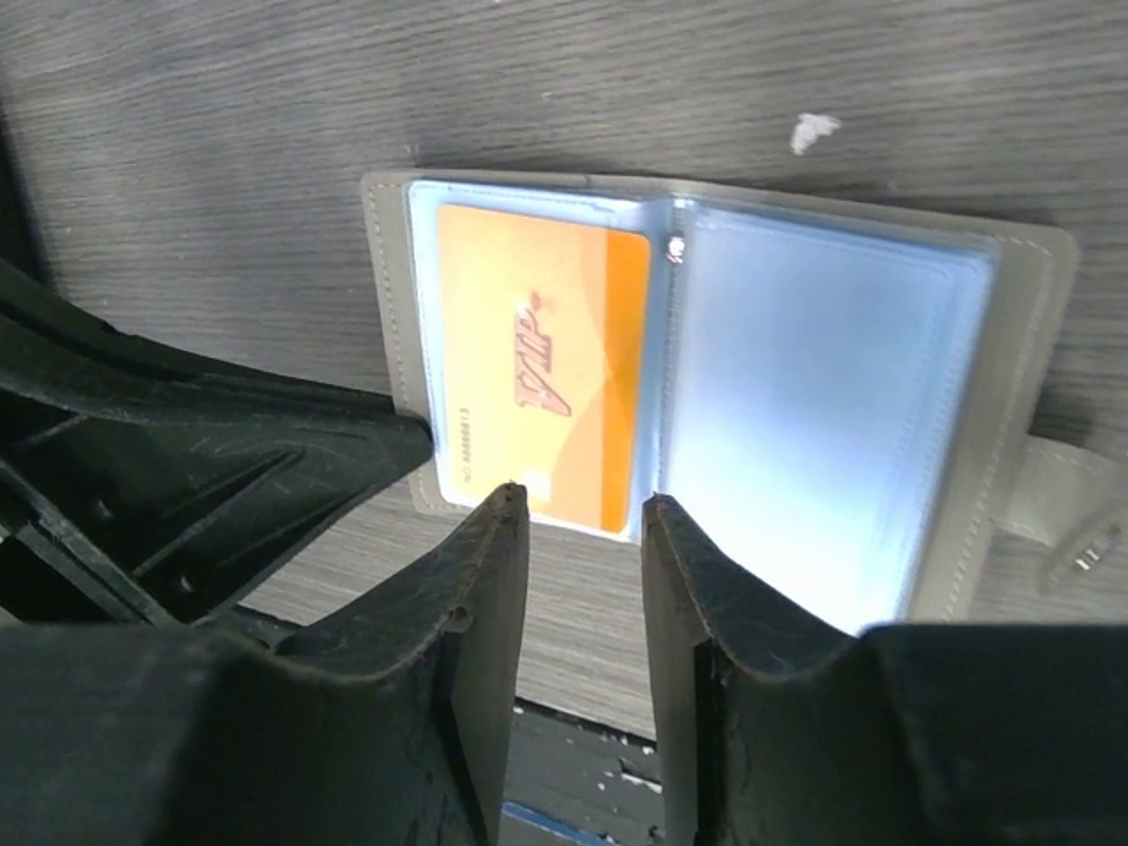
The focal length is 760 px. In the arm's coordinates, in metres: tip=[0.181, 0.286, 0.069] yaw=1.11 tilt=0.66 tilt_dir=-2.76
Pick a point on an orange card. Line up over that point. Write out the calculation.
Orange card: at (545, 281)
Spot straight below the gripper: (679, 425)
Error right in the picture ≈ -0.034 m
Error up in the picture ≈ 0.031 m
Picture right, in the arm's axes = (cos(yaw), sin(yaw)) = (cos(1.11), sin(1.11)) = (0.445, 0.896)
Picture up, in the arm's axes = (-sin(yaw), cos(yaw)) = (-0.896, 0.445)
Move = error right × picture right + error up × picture up = -0.034 × (0.445, 0.896) + 0.031 × (-0.896, 0.445) = (-0.043, -0.017) m
New position = tip + move = (0.181, 0.286) + (-0.043, -0.017) = (0.138, 0.269) m
Length of the move = √((-0.043)² + (-0.017)²) = 0.046 m
Already lined up (within 0.02 m)? 0.046 ≥ 0.02, so no
